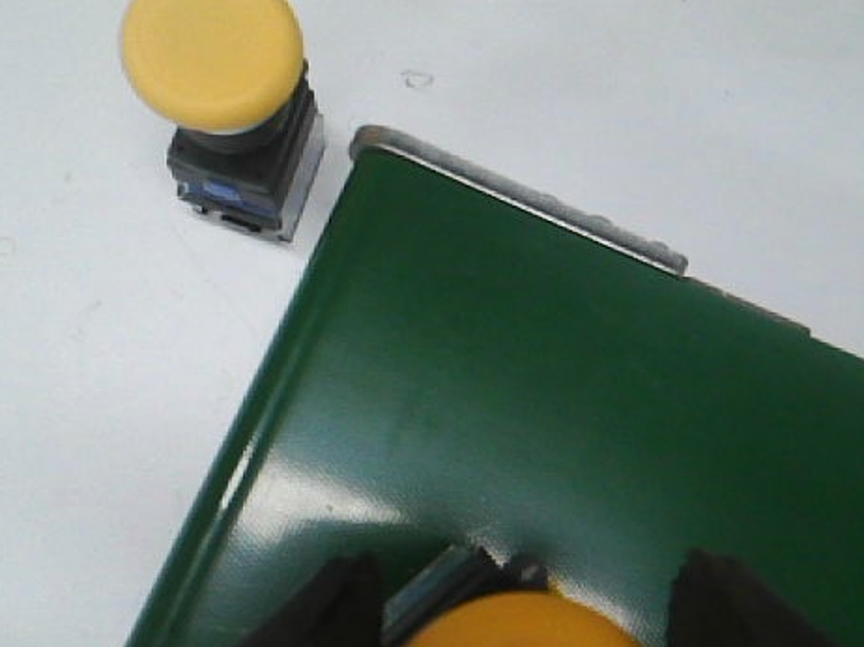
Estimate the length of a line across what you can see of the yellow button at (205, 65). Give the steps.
Physical span ≈ 3.7 cm
Endpoints: (124, 65), (302, 65)
Span in the image = 302 − 124 = 178 px
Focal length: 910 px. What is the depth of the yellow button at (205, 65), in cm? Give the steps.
Depth = focal length × physical span ÷ span in the image = 910 × 3.7 ÷ 178 = 18.9 cm
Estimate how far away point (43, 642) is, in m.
0.243
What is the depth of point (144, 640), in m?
0.186
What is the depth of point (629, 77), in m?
0.293
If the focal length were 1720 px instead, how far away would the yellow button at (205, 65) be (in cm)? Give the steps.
Depth = focal length × physical span ÷ span in the image = 1720 × 3.7 ÷ 178 = 35.8 cm
